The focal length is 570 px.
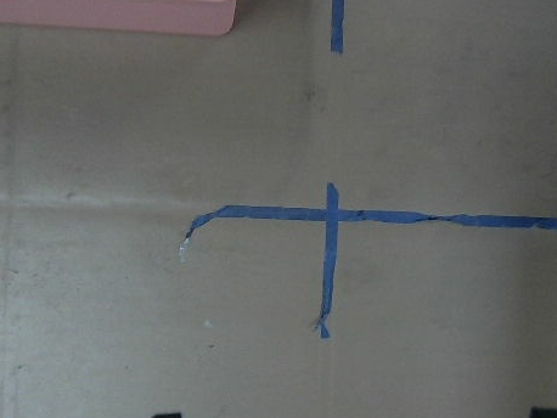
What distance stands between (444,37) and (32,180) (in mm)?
353

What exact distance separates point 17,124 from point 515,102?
0.41 m

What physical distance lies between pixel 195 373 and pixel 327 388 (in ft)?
0.36

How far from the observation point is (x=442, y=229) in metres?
0.47

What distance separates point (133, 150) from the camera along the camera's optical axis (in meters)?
0.46

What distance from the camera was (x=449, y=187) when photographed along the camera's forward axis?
0.47 m

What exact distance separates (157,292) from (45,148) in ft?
0.47

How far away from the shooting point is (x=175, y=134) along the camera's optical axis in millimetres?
459

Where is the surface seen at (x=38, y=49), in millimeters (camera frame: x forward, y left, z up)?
(454, 187, 125)

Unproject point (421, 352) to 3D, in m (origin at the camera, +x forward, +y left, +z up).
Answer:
(0.467, -0.120, -0.121)

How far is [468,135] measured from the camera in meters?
0.47

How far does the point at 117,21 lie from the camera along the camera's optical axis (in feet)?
1.41

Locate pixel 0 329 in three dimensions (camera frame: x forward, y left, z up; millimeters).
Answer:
(450, 215, -94)

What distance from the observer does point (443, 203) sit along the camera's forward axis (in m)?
0.47

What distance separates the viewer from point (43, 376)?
451mm

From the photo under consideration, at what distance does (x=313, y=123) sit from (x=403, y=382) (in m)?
0.23

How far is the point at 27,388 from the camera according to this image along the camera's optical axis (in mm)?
450

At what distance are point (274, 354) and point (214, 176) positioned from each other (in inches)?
6.00
